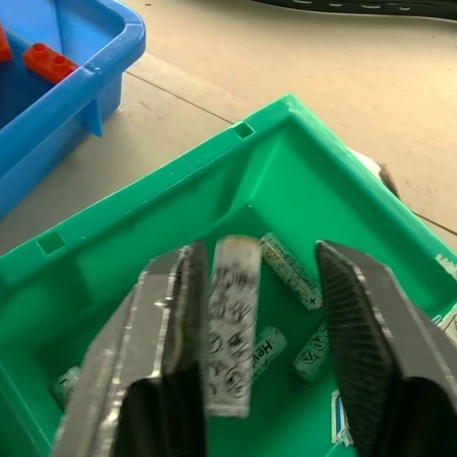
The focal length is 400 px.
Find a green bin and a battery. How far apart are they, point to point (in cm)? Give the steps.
Green bin: at (96, 264), depth ~ 15.6 cm
Battery: at (232, 324), depth ~ 16.5 cm
Gap in the image plane ~ 5.9 cm
Depth gap = 16.5 - 15.6 = 0.9 cm
Total distance = sqrt(gap in the image plane**2 + depth gap**2) = sqrt(5.9**2 + 0.9**2) = 6.0 cm
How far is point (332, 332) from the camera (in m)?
0.086
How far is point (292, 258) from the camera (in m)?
0.208
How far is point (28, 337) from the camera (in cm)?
16.0
